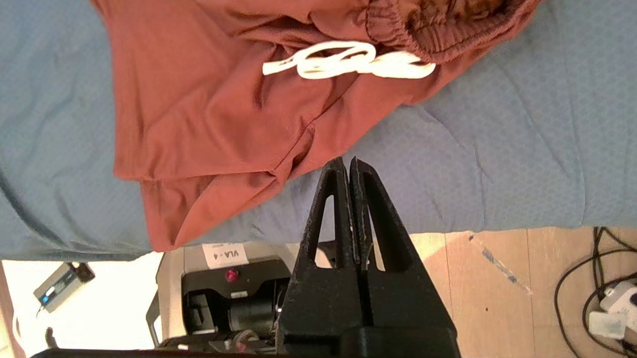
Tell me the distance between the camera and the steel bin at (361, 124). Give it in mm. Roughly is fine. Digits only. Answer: No steel bin in view
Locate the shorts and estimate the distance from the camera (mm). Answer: (204, 97), 330 mm
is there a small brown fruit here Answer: No
